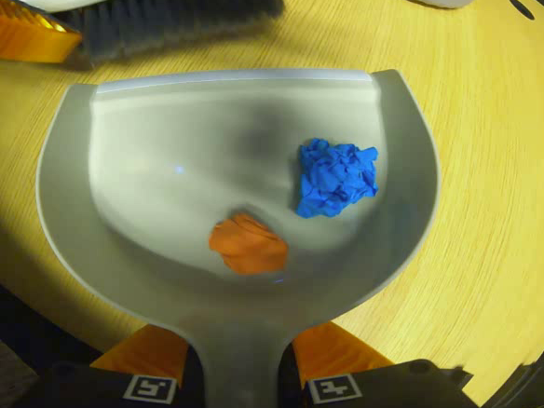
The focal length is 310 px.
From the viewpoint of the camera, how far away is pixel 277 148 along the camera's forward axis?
163 millimetres

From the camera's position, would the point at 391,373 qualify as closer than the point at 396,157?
Yes

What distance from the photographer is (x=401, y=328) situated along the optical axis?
0.174 meters

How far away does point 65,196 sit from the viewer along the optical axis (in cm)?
13.0

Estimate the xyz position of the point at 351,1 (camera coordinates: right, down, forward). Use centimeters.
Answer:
(7.8, -19.8, 19.9)

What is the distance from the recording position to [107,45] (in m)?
0.129

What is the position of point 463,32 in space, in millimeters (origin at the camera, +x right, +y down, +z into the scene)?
(201, -183, 204)

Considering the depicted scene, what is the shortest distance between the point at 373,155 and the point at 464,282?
0.430ft

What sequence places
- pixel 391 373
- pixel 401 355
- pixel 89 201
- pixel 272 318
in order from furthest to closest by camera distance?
pixel 401 355 → pixel 89 201 → pixel 272 318 → pixel 391 373

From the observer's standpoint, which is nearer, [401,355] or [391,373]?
[391,373]

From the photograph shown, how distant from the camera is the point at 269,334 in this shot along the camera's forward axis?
108 mm

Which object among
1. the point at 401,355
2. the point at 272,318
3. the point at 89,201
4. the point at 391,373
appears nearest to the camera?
the point at 391,373

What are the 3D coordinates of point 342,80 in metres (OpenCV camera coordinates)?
(0.043, -0.080, 0.157)

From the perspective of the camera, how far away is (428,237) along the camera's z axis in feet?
0.595

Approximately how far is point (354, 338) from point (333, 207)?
7.7cm

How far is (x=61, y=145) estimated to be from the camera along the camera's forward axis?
0.435 feet

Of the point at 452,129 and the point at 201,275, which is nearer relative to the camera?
the point at 201,275

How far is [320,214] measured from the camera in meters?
0.159

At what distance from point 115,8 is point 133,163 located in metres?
0.107

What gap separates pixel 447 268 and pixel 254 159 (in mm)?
157

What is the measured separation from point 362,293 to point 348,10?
0.242 meters

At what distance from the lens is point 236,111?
0.160m

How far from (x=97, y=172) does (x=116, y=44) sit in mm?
89
